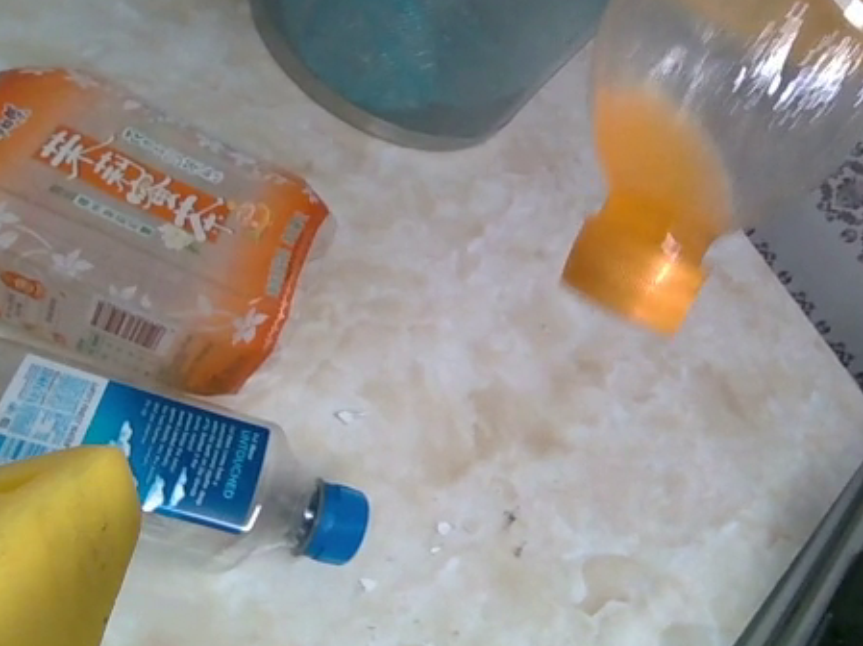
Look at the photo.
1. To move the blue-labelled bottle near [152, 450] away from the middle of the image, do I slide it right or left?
Left
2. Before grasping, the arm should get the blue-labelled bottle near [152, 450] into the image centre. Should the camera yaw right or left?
Left
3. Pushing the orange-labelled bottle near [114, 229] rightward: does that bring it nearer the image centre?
Yes
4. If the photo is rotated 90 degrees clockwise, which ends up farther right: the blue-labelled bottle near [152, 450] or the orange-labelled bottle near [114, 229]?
The orange-labelled bottle
